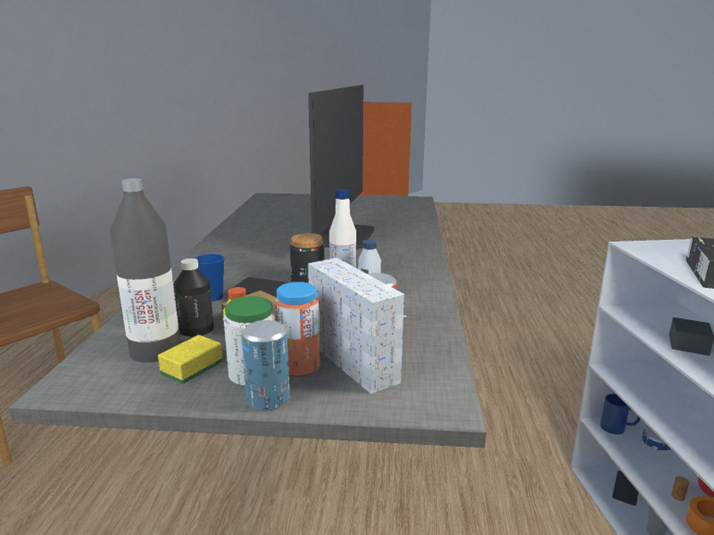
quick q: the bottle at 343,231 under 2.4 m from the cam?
Yes
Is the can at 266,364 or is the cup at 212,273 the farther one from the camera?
I'd go with the cup.
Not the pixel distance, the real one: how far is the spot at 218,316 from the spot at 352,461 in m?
It's about 1.006 m.
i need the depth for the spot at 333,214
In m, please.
Depth: 1.530 m.
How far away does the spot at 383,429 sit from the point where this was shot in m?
0.794 m, roughly.
